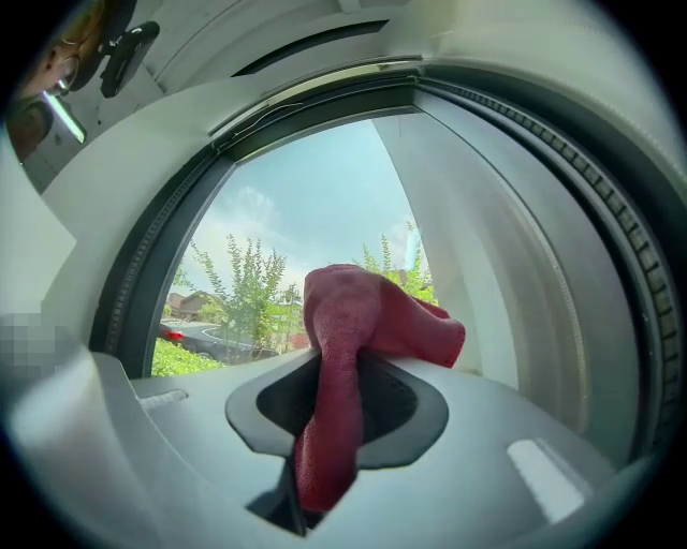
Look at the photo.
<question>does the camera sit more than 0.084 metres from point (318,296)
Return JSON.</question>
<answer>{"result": true}</answer>
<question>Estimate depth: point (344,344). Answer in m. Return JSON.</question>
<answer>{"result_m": 0.093}</answer>
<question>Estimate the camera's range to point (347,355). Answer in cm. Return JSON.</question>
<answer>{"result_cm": 9.1}</answer>
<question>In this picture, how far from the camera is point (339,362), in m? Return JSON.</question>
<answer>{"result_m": 0.089}</answer>
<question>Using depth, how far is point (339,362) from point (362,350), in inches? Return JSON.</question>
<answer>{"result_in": 0.6}</answer>
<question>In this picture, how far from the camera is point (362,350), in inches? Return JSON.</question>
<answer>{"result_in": 3.7}</answer>
